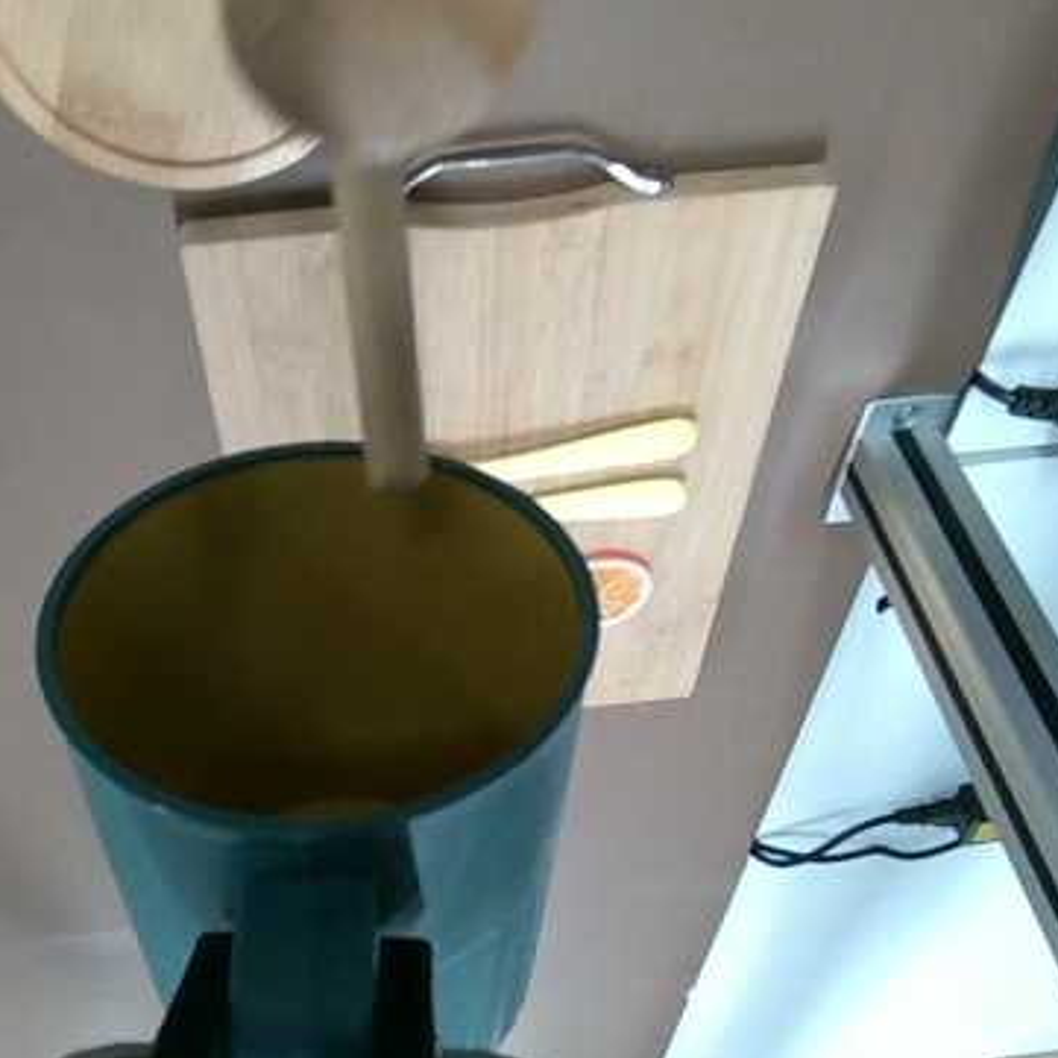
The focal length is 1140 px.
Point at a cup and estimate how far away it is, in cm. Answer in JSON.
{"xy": [309, 675], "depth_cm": 21.7}
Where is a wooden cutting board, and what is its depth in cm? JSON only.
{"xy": [602, 309], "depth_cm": 44.0}
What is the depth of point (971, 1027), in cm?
130.5
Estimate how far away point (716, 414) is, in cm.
48.9
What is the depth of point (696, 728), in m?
0.715
